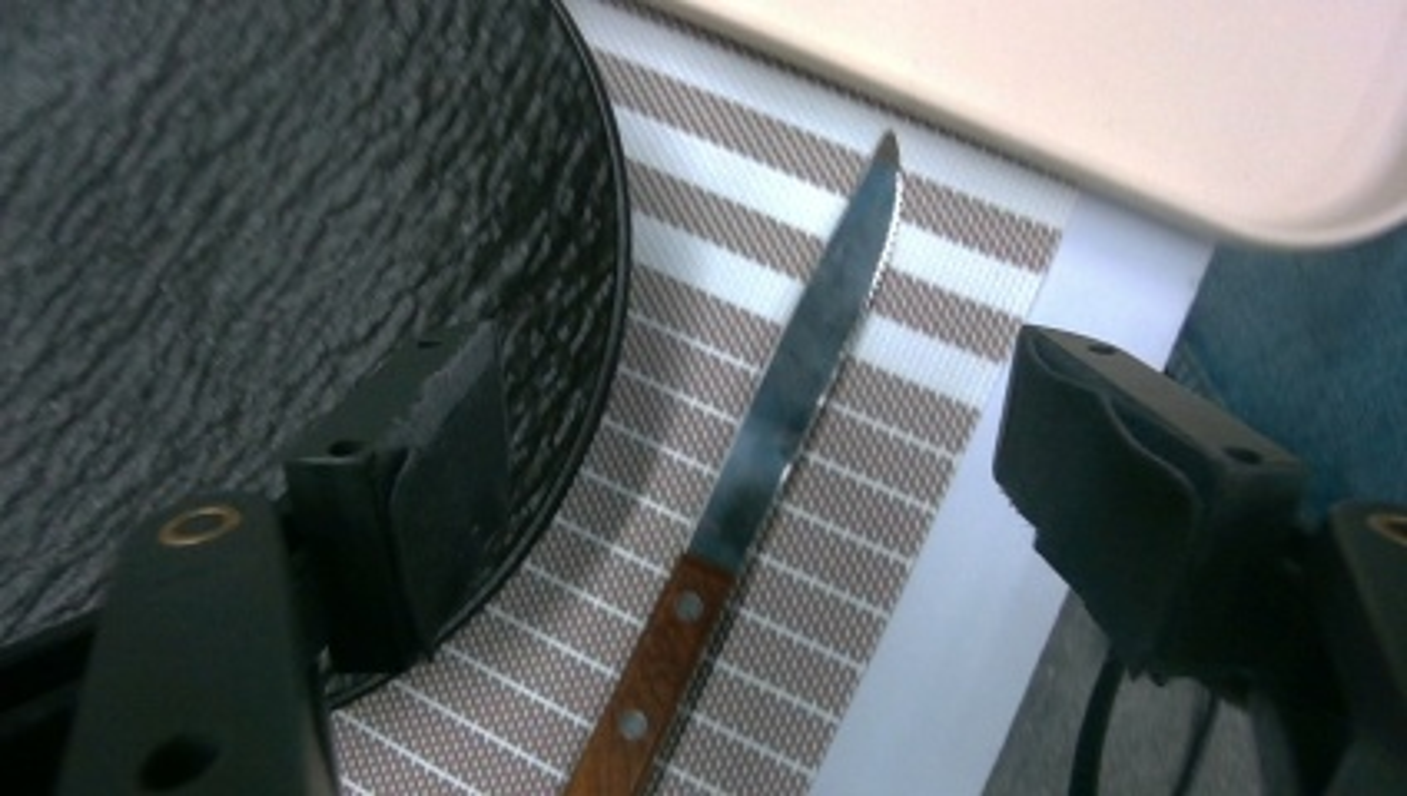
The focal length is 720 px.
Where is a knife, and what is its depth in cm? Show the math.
Pixel: (754, 482)
Opposite edges: (724, 462), (781, 489)
Apparent size = √((781 − 724)² + (489 − 462)²) = 63 px
Physical size ≈ 1.4 cm
Distance = focal length × physical size ÷ apparent size = 720 × 1.4 ÷ 63 = 16.0 cm
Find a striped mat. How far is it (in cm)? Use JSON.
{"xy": [930, 263], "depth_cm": 16.7}
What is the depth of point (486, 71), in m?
0.163
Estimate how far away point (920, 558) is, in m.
0.160
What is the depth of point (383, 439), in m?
0.073
